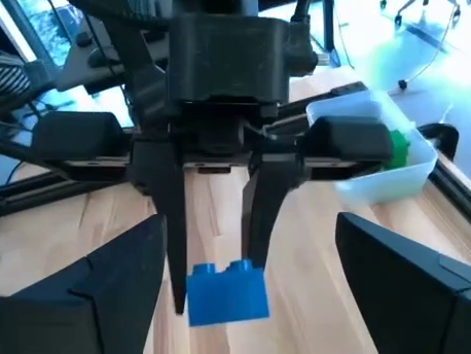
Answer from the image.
### Do you know how wide the blue block is? Measure in inches.
0.8

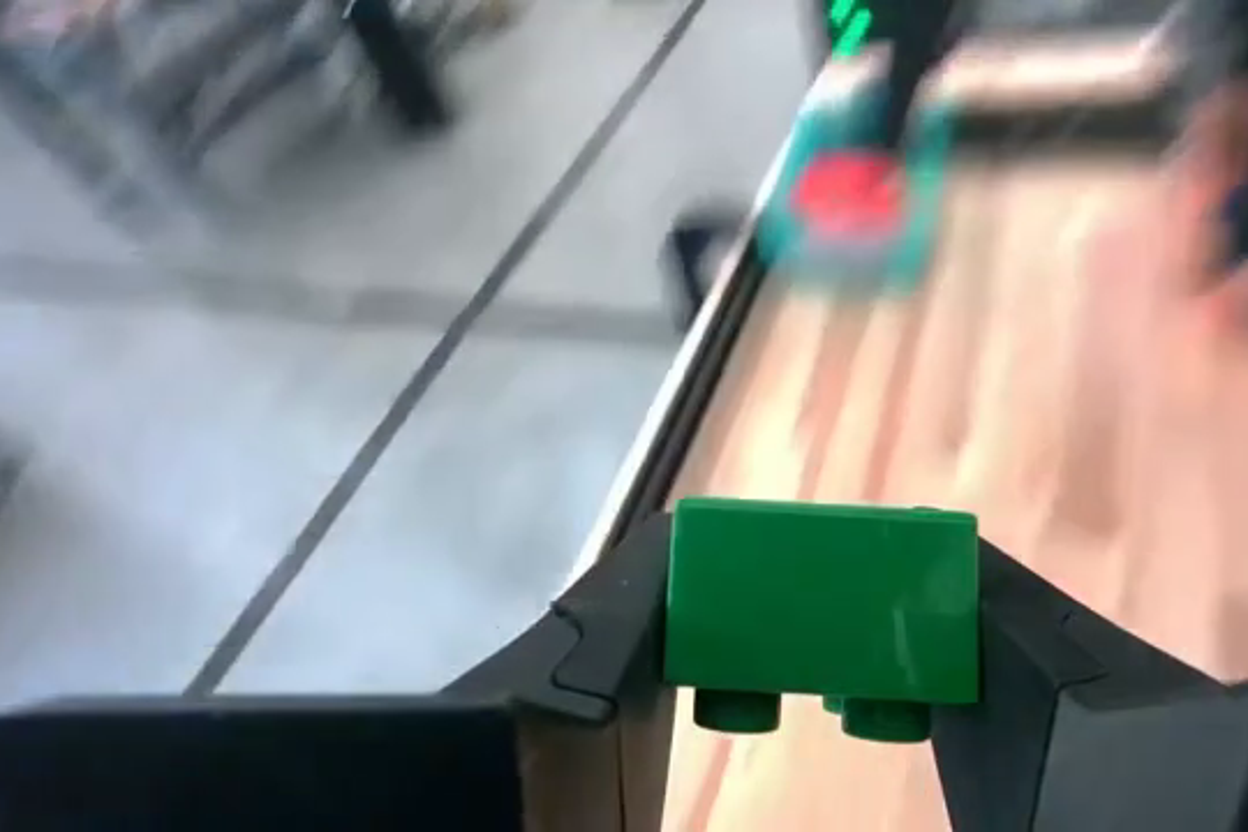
### Do you know how wide the green block at (x=821, y=590) is? Measure in inches.
0.8

